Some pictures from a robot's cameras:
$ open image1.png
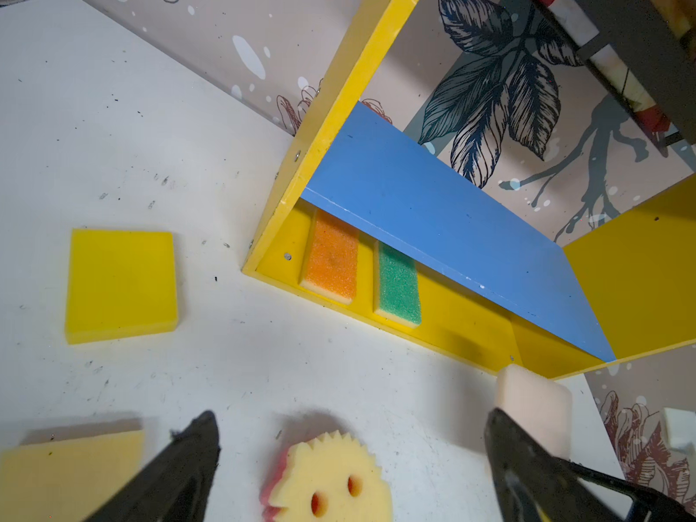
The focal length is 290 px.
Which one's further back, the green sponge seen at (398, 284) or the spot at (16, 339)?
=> The green sponge seen at (398, 284)
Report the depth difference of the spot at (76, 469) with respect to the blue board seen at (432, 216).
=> -14.6 cm
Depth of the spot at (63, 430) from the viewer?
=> 20.3 cm
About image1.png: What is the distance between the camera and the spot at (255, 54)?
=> 46.9 cm
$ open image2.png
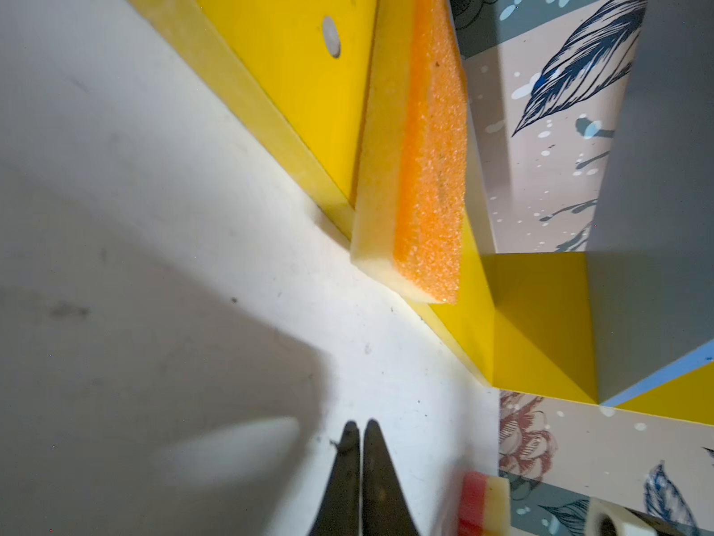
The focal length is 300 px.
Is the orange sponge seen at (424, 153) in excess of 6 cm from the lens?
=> Yes
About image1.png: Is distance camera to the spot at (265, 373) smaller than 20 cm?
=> No
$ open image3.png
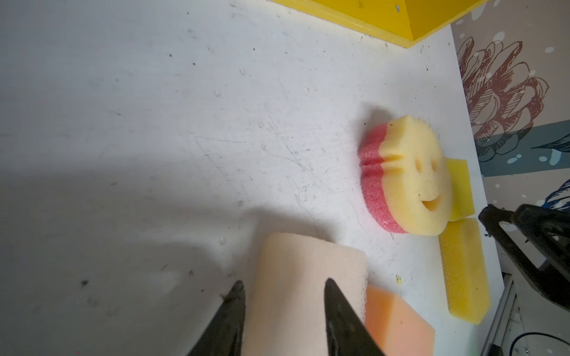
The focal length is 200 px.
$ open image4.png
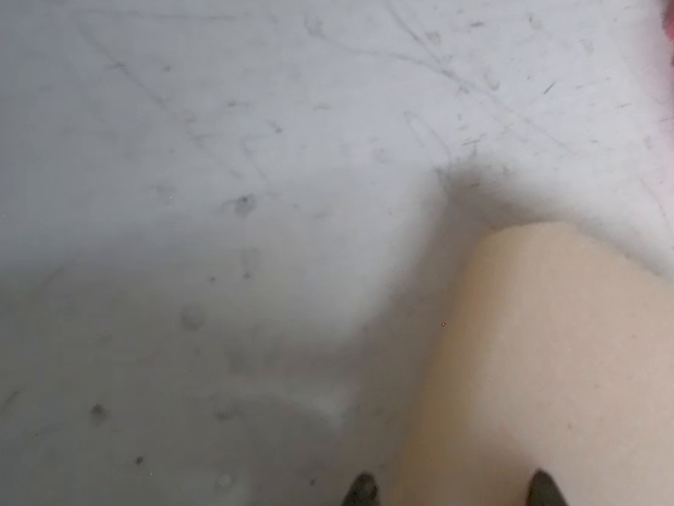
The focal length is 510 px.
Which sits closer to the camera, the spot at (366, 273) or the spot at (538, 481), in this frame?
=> The spot at (538, 481)
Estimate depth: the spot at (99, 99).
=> 10.1 cm
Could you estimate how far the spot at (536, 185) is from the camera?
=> 11.6 cm
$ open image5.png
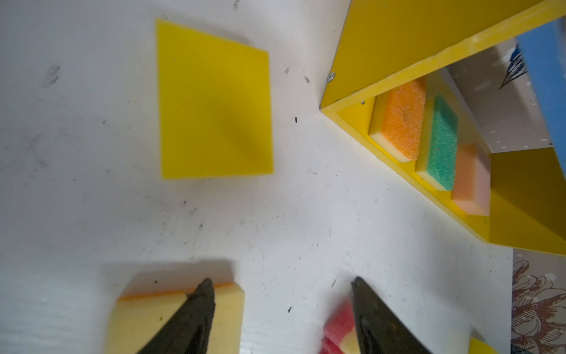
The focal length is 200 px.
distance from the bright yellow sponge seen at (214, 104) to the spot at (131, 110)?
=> 5.1 cm
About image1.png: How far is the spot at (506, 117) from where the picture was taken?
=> 50.6 cm
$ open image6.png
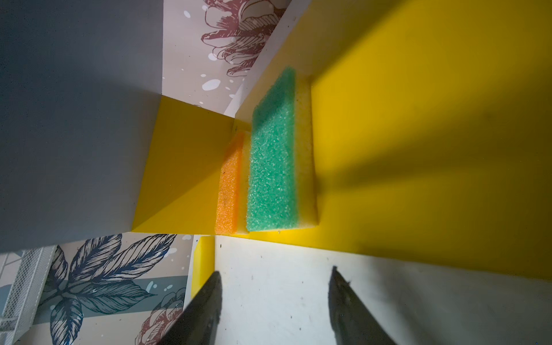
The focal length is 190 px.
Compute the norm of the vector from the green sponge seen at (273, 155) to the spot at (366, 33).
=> 9.1 cm
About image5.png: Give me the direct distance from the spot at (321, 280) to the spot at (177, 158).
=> 16.5 cm
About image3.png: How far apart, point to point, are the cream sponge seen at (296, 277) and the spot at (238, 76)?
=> 11.7 cm
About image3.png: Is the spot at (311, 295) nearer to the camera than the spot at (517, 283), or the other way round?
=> The spot at (311, 295)
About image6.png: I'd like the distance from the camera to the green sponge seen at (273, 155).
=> 14.6 cm
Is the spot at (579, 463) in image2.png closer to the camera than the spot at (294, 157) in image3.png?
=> No
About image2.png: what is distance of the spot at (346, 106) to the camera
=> 9.5 cm
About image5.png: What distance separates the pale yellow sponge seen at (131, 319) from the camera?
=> 10.1 cm
